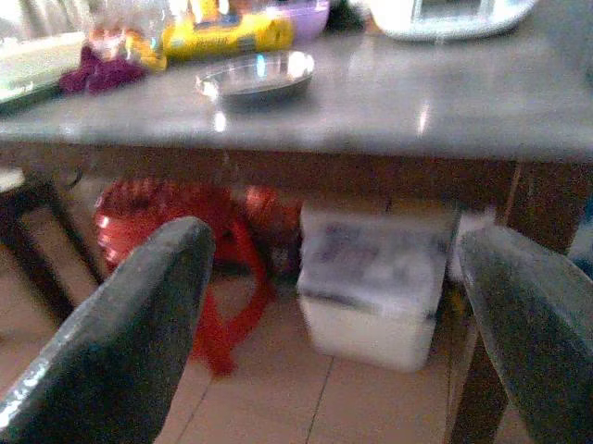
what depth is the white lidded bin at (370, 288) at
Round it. Roughly 0.81 m from the viewpoint.
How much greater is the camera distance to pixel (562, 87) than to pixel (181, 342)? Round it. By about 0.30 m.
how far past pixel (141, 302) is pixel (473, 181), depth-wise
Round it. 0.29 m.
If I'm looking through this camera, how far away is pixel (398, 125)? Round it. The depth is 0.34 m.
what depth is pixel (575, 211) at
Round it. 0.35 m or so.
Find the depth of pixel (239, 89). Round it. Its depth is about 0.48 m.
